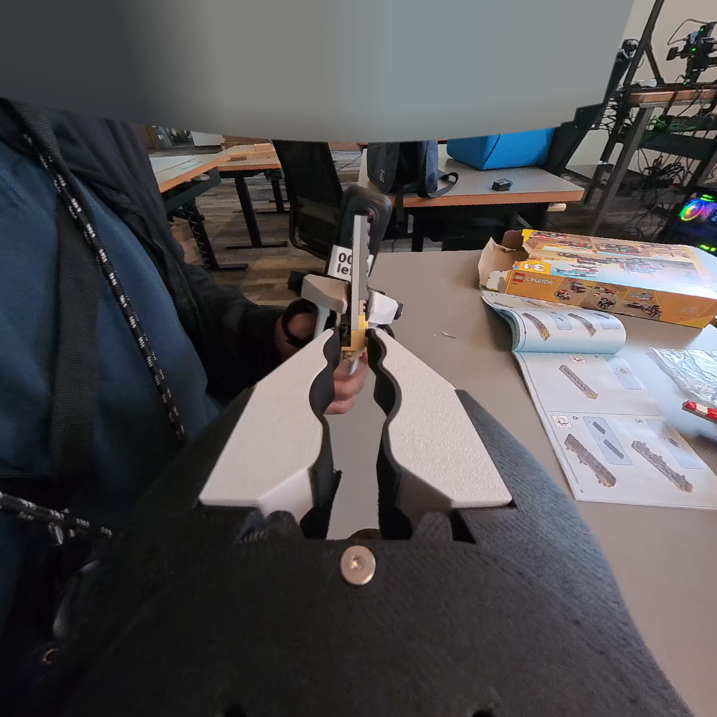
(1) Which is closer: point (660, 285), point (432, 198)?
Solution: Point (660, 285)
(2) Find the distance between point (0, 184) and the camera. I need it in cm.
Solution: 14.1 cm
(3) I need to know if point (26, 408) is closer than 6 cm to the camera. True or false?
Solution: False
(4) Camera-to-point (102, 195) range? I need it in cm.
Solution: 19.8 cm
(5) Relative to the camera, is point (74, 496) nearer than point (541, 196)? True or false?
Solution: True
